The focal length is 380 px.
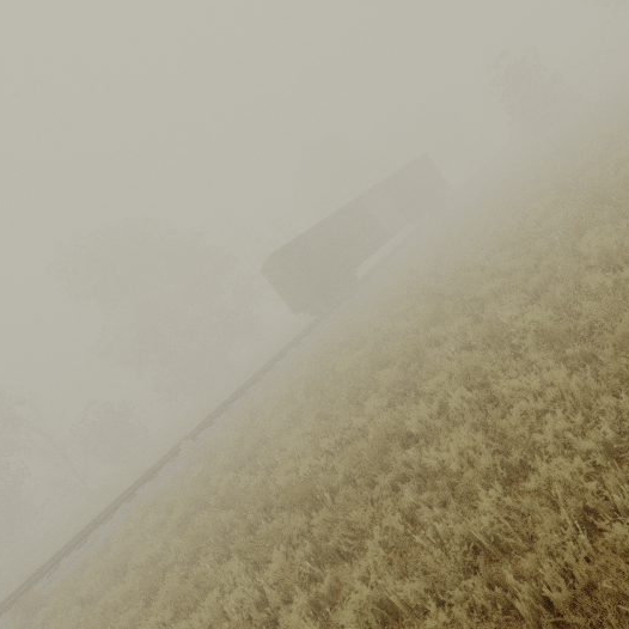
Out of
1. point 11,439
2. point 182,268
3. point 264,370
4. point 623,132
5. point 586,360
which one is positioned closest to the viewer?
point 586,360

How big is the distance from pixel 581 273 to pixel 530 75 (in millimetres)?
32088

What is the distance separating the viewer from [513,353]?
19.2 ft

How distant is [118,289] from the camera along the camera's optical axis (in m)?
33.0

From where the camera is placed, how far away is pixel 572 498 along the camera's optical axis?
306 cm

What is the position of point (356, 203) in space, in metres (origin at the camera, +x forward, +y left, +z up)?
(25.71, -2.95, 7.66)

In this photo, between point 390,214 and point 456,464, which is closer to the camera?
point 456,464

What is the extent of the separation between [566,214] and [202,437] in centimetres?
1577

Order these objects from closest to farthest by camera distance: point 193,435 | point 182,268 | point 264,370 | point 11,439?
point 193,435
point 264,370
point 11,439
point 182,268

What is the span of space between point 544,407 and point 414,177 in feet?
95.4

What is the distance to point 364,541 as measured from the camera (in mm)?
4826

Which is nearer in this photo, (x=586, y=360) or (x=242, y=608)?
(x=586, y=360)

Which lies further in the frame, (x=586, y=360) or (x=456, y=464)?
(x=586, y=360)

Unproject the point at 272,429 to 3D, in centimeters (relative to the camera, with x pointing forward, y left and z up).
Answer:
(1081, 115, -313)

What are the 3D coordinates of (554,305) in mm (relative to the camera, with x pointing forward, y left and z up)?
(5914, -3812, 162)

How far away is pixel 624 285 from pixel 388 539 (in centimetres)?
469

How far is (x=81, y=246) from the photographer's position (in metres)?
34.6

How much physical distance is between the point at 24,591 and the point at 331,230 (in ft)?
68.3

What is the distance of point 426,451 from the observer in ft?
17.5

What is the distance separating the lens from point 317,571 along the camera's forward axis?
497 centimetres

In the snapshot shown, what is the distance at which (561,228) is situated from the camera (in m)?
8.72

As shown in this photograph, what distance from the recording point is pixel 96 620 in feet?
25.7
